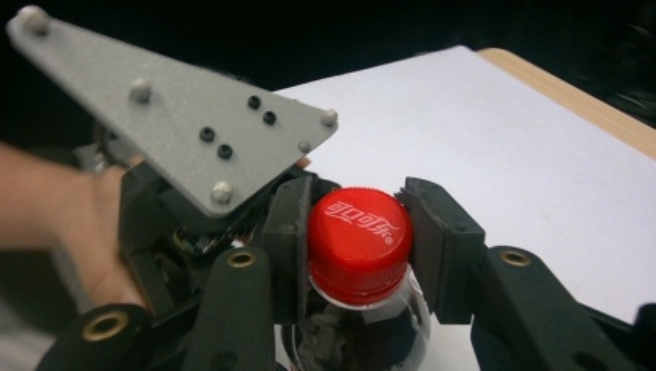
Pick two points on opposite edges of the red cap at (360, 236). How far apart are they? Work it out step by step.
Actual size ≈ 3.3 cm
Opposite edges: (360, 189), (360, 305)
Apparent size = 305 − 189 = 116 px
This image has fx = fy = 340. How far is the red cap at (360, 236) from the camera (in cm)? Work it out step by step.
Depth = focal length × actual size / apparent size = 340 × 3.3 / 116 = 9.7 cm
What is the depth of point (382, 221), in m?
0.093
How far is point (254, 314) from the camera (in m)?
0.055
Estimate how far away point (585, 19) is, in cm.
116.3
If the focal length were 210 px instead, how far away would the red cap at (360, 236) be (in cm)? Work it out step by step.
Depth = focal length × actual size / apparent size = 210 × 3.3 / 116 = 6.0 cm
